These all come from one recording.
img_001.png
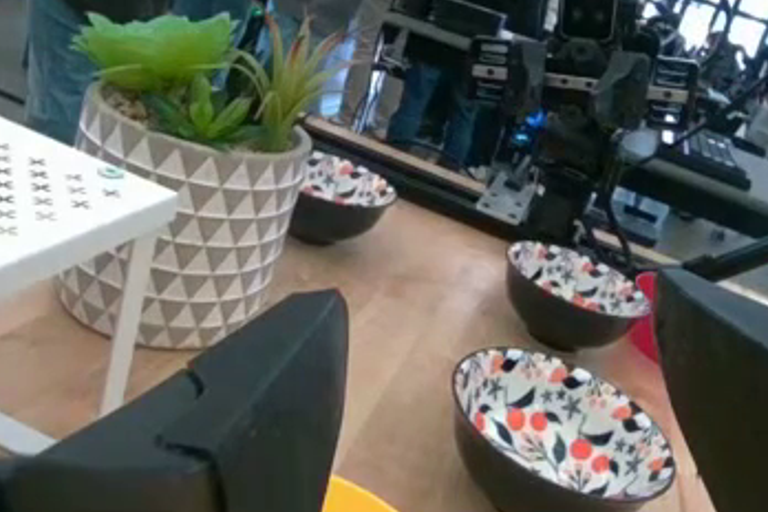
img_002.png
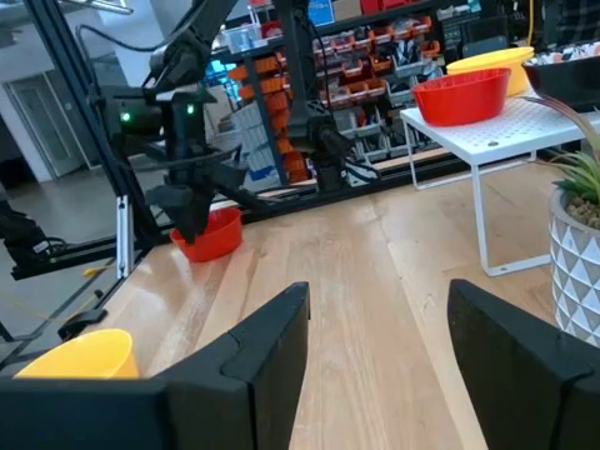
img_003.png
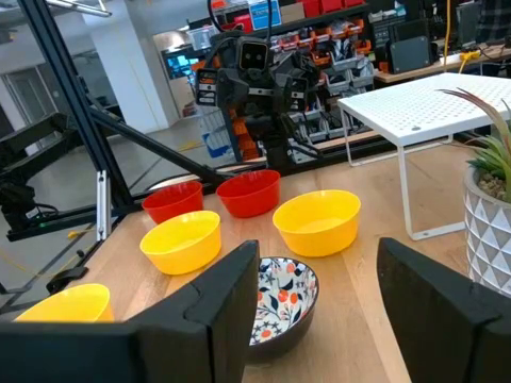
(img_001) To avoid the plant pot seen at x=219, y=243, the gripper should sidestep right.
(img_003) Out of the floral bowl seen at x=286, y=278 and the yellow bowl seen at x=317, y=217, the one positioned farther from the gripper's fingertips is the yellow bowl.
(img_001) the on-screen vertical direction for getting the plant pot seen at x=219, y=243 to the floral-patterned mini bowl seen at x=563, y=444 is down
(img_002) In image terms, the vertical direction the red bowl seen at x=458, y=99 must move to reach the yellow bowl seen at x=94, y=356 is down.
